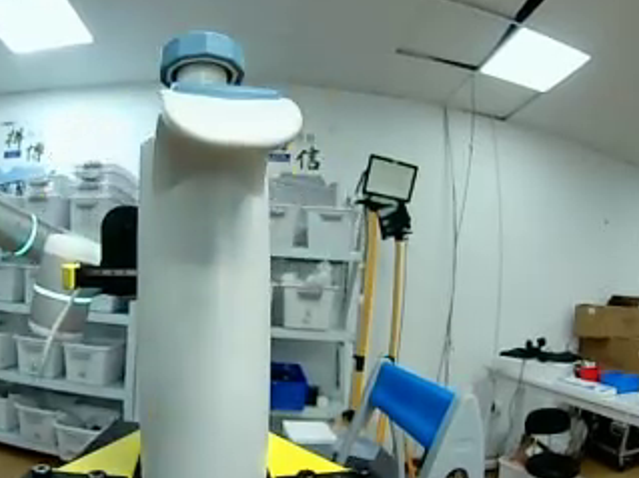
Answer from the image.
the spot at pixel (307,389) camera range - 82 in
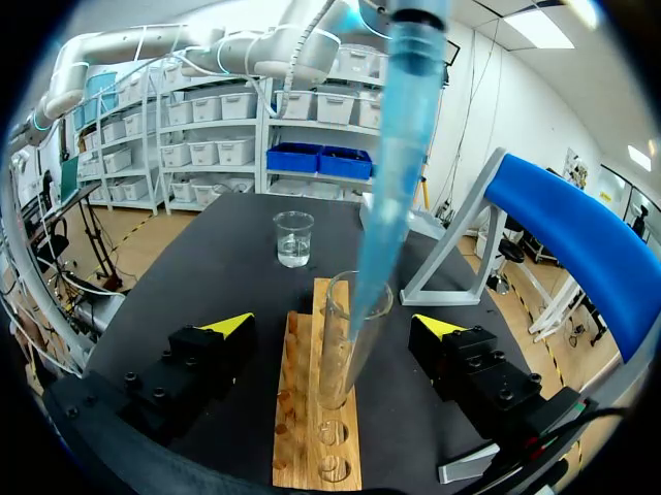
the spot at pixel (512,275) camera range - 68 in
